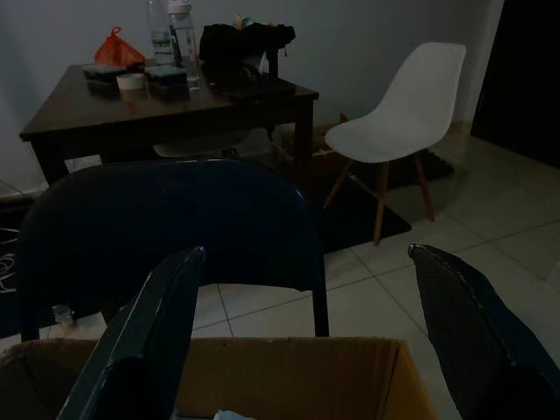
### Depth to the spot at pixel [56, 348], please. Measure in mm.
About 455 mm

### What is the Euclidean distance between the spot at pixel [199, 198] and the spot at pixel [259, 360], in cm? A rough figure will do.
About 24 cm

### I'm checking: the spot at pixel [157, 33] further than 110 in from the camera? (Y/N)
N

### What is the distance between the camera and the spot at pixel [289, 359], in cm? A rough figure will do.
About 46 cm

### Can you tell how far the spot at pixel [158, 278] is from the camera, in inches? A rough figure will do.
About 3 in

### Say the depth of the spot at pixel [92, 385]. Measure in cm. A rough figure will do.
About 6 cm

